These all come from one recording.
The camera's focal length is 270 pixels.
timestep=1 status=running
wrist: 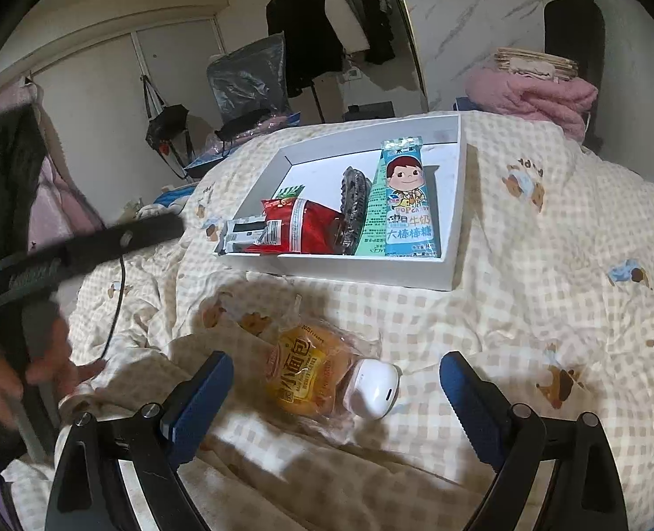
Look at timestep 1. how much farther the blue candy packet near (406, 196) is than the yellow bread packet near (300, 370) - 0.043 m.
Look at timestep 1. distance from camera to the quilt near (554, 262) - 0.201 m.
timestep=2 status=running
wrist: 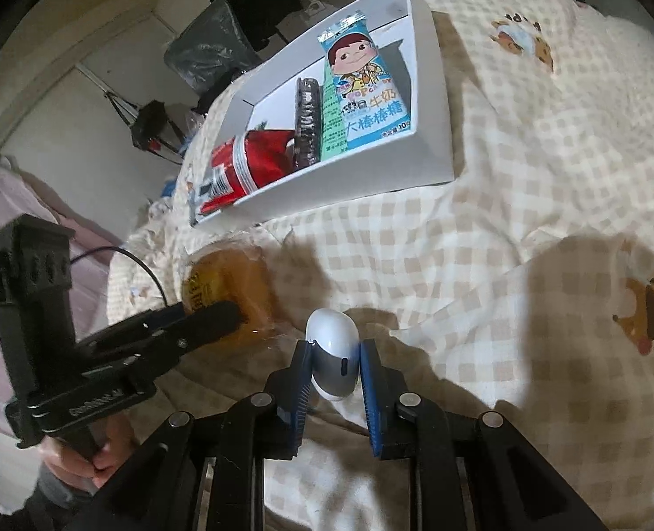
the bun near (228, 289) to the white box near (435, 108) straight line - 0.145 m.
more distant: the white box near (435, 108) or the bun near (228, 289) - The bun.
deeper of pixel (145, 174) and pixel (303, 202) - Pixel (145, 174).
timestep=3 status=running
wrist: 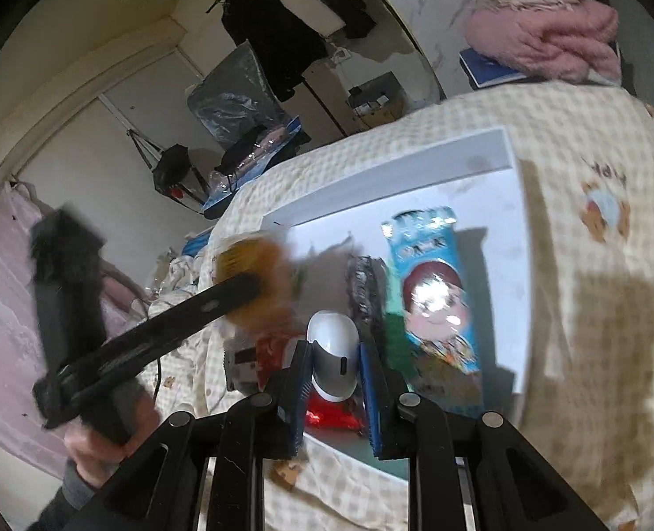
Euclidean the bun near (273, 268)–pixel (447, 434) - 0.153 m.
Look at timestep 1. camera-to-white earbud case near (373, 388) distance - 0.163 m.
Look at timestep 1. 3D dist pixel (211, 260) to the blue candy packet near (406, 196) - 0.263 m.
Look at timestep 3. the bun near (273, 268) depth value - 0.187 m.
